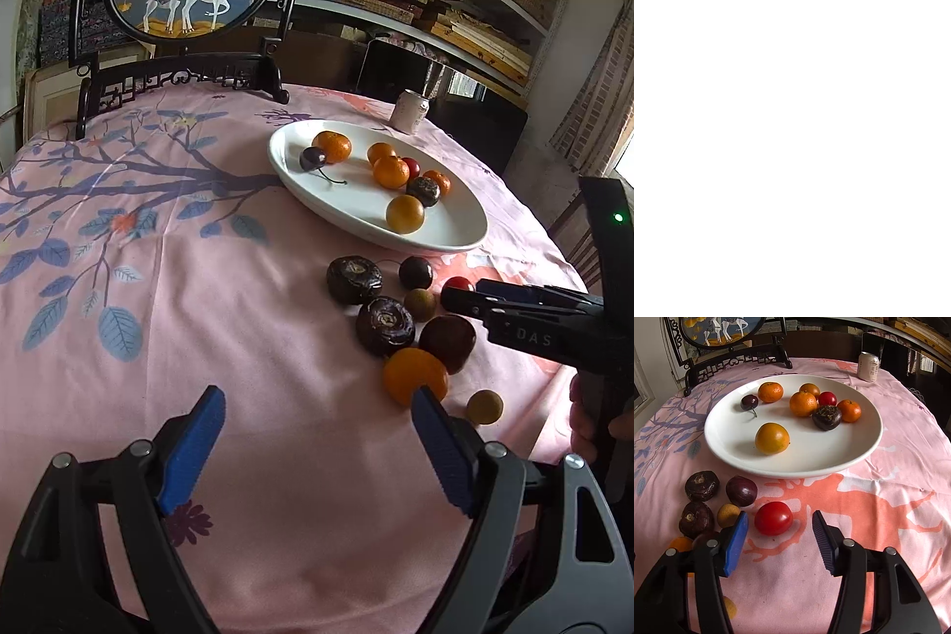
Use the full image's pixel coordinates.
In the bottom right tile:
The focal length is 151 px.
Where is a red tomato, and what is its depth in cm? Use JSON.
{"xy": [773, 518], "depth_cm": 11.5}
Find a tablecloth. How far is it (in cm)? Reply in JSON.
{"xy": [892, 502], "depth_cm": 12.8}
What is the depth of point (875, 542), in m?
0.110
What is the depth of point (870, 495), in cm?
13.8
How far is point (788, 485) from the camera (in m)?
0.155
